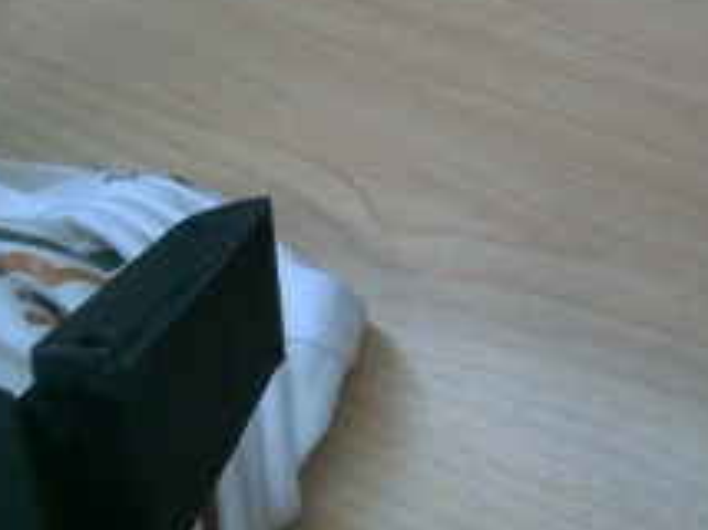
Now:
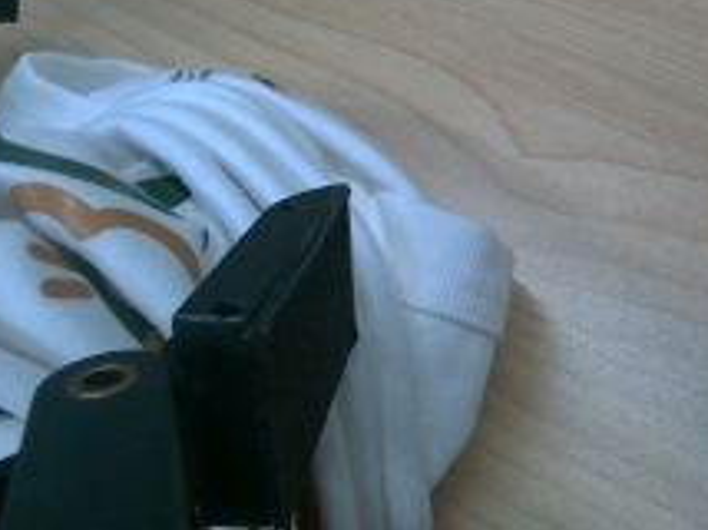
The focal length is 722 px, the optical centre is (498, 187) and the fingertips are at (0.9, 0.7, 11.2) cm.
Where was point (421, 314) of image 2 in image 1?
[291, 343]
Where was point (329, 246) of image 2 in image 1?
[236, 266]
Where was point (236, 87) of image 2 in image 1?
[157, 185]
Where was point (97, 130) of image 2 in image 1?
[52, 218]
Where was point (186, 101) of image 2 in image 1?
[119, 195]
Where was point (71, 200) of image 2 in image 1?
[41, 263]
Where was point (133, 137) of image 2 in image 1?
[80, 222]
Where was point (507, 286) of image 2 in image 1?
[359, 323]
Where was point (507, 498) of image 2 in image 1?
[366, 484]
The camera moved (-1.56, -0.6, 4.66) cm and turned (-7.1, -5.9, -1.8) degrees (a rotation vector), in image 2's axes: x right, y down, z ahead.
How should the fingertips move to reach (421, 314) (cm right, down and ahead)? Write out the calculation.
In image 1: (291, 343)
Lens distortion: small
Corrected for the turn = (291, 343) rotated by (7.1, 5.9, 1.8) degrees = (369, 244)
Parallax in y = 244 - 314 = -70 px
Pixels from centre = 244 - 187 = 57 px
Depth = (focal length * move down - pixels from centre * move ahead) / parallax = (722 * (-0.6) - 57 * 4.66) / (-70) = (-433.2 - 265.62) / (-70) = -698.82 / (-70) = 10.0 cm
Right of the camera = (x - centre x) * depth / focal length = (421 - 498) * 10.0 / 722 = -1.1 cm
Down from the camera = (y - centre y) * depth / focal length = (314 - 187) * 10.0 / 722 = 1.8 cm
Offset = (right, down, depth) - fingertips = (-1.1, 1.8, 10.0) - (0.9, 0.7, 11.2) = (-2.0, 1.1, -1.2) cm
Is that point where the fingertips would close? yes
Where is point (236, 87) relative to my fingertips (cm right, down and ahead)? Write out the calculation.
In image 1: (157, 185)
Lens distortion: small
Corrected for the turn = (157, 185) rotated by (7.1, 5.9, 1.8) degrees = (243, 88)
Parallax in x = 243 - 236 = 7 px, too small to triangulate
Depth by eye ~ 12.5 cm
Right of the camera = (x - centre x) * depth / focal length = (236 - 498) * 12.5 / 722 = -4.5 cm
Down from the camera = (y - centre y) * depth / focal length = (87 - 187) * 12.5 / 722 = -1.7 cm
Offset = (right, down, depth) - fingertips = (-4.5, -1.7, 12.5) - (0.9, 0.7, 11.2) = (-5.4, -2.4, 1.3) cm
Is that point where the fingertips would close? no
